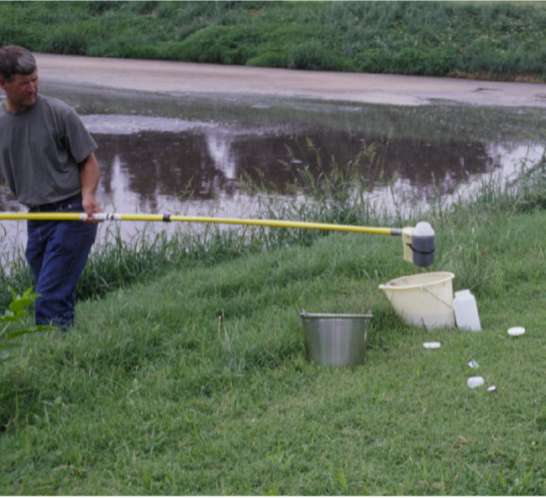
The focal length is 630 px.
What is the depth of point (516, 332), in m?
3.695
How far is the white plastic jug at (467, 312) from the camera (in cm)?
388.2
